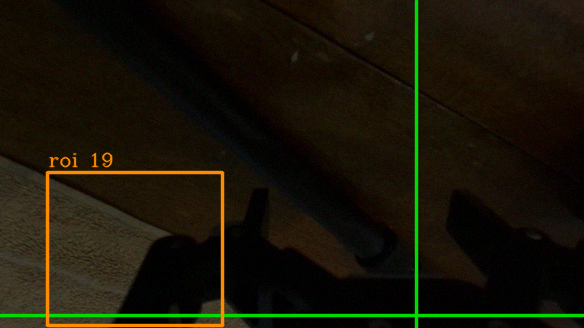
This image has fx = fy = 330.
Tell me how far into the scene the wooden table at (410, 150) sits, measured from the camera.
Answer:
About 210 millimeters
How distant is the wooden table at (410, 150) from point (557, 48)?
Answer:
About 92 millimeters
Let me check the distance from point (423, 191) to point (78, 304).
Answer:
About 268 millimeters
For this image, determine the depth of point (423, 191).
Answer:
About 226 millimeters
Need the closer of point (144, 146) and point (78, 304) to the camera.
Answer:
Point (144, 146)
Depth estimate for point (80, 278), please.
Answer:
About 238 millimeters
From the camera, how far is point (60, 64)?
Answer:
About 170 millimeters
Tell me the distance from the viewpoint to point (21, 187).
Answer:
About 199 millimeters
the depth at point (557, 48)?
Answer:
About 181 millimeters
